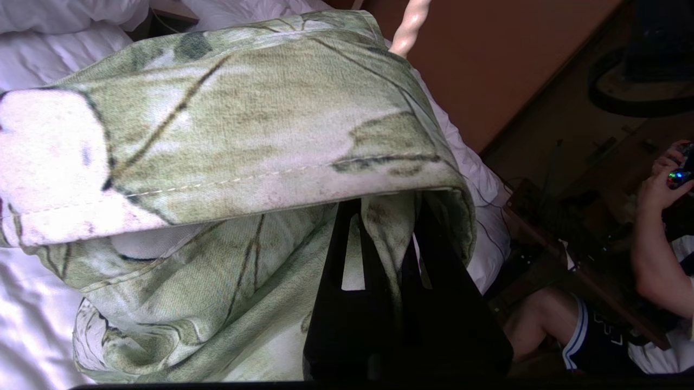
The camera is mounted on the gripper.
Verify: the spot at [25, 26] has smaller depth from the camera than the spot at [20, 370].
no
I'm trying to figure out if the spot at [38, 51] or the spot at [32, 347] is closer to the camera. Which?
the spot at [32, 347]
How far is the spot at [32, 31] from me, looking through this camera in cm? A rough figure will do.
71 cm
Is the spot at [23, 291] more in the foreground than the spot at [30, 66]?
yes
